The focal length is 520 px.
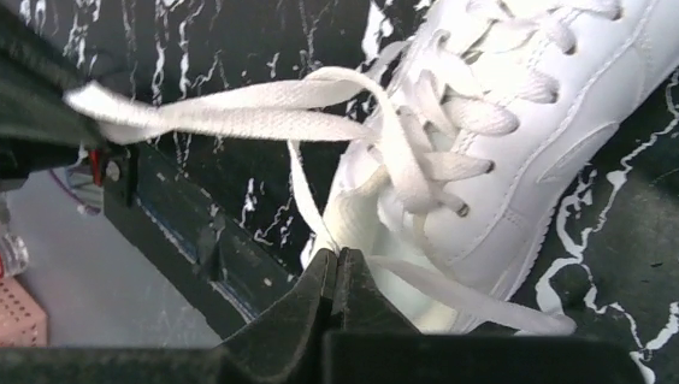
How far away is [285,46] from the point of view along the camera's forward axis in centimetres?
32.6

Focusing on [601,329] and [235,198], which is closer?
[601,329]

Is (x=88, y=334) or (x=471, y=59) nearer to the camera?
(x=471, y=59)

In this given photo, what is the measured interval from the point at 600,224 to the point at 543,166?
0.096m

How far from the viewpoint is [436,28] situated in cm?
16.7

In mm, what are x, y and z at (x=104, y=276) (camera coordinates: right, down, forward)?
(-274, 98, 619)

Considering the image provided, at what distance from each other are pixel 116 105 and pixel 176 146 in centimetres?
30.9

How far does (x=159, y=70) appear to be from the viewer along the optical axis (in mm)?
429

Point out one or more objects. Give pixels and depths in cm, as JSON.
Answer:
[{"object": "shoe", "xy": [590, 61], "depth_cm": 13.5}]

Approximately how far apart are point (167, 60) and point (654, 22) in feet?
1.186

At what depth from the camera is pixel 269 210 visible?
0.378 m

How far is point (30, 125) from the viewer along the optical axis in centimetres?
14.1

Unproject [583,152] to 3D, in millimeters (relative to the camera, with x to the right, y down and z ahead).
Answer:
(72, -12, 151)

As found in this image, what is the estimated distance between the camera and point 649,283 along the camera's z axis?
0.214 m

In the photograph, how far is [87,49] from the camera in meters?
0.506

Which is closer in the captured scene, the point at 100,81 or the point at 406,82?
the point at 406,82

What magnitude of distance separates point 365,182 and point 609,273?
0.461ft

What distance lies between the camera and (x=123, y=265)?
57.5cm
